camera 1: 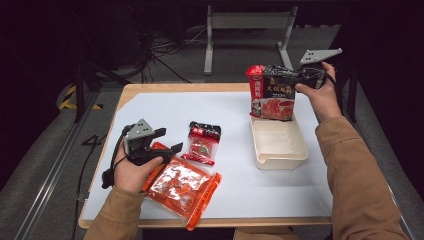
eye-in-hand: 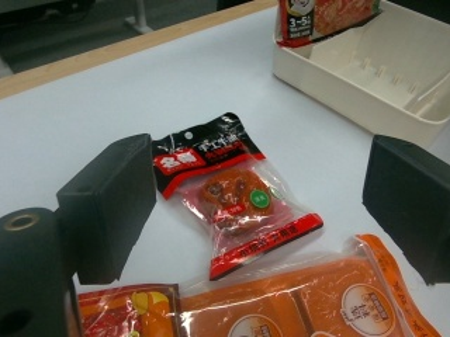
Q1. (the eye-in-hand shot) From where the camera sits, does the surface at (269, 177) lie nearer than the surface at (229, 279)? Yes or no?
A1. No

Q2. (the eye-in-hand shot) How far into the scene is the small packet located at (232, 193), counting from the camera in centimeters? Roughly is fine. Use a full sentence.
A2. From the lens, the small packet located at (232, 193) is about 26 centimeters away.

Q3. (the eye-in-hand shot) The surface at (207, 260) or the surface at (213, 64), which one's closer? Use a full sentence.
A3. The surface at (213, 64) and the surface at (207, 260) differ in depth, and the closer of them is the surface at (207, 260).

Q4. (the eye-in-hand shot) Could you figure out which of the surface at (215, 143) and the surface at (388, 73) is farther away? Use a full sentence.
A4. Looking at the surface at (215, 143) and the surface at (388, 73), the one further back is the surface at (388, 73).

